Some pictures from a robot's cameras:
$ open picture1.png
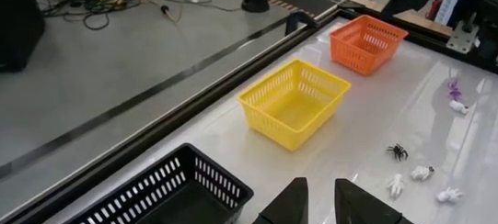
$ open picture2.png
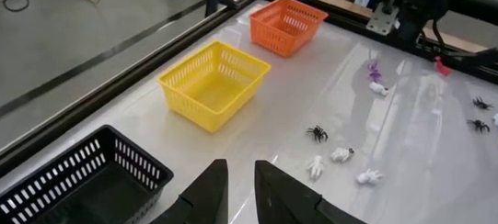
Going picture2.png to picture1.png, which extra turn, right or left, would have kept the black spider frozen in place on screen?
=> right
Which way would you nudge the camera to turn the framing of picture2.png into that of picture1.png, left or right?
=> left
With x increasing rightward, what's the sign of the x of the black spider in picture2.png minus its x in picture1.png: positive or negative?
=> negative
